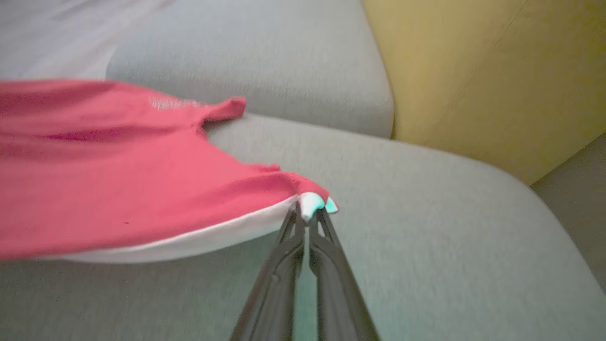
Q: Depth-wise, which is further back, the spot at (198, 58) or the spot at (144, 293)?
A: The farther one is the spot at (198, 58).
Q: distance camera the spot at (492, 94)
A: I'd say 328 millimetres.
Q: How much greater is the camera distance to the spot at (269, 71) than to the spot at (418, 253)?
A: The spot at (269, 71) sits 218 millimetres further back.
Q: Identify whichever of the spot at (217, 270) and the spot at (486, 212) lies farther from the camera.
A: The spot at (486, 212) is more distant.
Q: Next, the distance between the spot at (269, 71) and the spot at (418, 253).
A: That's roughly 389 millimetres.
